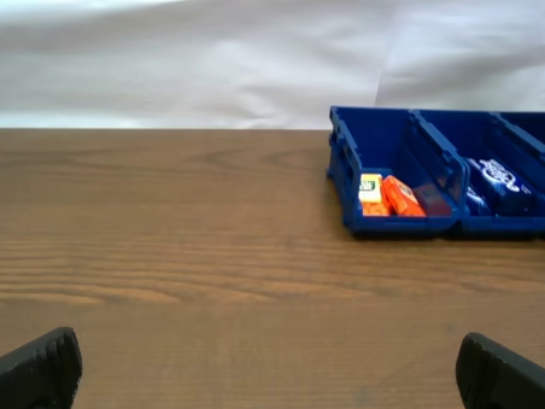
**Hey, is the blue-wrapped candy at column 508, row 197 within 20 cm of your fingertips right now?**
no

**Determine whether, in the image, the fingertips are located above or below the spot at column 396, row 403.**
above

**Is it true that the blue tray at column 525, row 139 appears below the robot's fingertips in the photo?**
no

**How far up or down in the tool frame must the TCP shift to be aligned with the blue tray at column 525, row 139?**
40 mm down

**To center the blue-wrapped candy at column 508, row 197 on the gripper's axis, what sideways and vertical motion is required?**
223 mm right, 83 mm down

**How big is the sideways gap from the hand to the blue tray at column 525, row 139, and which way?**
255 mm right

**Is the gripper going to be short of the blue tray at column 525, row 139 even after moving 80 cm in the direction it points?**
no

